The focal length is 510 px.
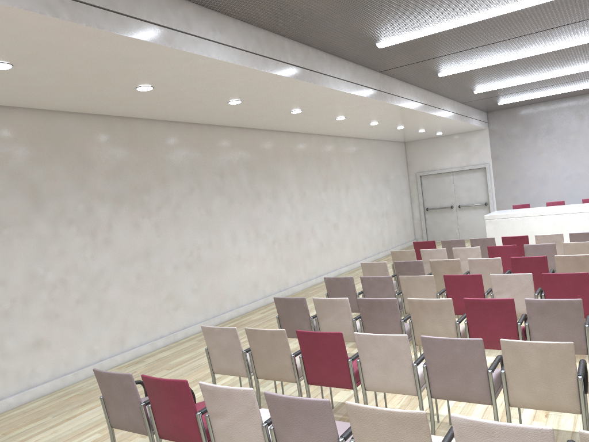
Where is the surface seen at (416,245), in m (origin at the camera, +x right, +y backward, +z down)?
(2.41, -10.11, 0.48)

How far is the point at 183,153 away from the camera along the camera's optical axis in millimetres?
8548

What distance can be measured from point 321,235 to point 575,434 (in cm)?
860

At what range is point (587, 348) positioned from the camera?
4.37 metres

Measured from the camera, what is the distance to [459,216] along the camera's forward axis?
16.9 metres

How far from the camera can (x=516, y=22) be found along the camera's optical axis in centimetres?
681

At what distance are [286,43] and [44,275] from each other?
164 inches

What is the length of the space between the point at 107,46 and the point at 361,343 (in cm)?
330

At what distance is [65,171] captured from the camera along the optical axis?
6.69 metres

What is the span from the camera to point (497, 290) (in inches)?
230

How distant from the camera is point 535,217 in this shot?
1219cm

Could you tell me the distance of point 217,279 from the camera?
9.02 meters

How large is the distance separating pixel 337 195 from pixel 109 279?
23.4 feet

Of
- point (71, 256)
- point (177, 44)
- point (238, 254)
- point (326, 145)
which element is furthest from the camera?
point (326, 145)

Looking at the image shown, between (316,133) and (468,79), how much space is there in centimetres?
364

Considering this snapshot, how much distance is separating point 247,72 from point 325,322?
2.96 meters

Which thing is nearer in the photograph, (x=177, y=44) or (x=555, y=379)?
(x=555, y=379)

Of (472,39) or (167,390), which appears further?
(472,39)

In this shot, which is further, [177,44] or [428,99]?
[428,99]

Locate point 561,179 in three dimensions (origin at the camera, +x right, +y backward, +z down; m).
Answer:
(7.90, -15.11, -1.23)

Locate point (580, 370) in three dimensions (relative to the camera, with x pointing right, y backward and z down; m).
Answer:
(1.90, -3.38, 0.99)

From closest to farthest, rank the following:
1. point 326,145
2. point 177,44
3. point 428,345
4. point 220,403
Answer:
point 220,403 → point 428,345 → point 177,44 → point 326,145

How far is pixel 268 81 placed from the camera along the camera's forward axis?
6.37 meters
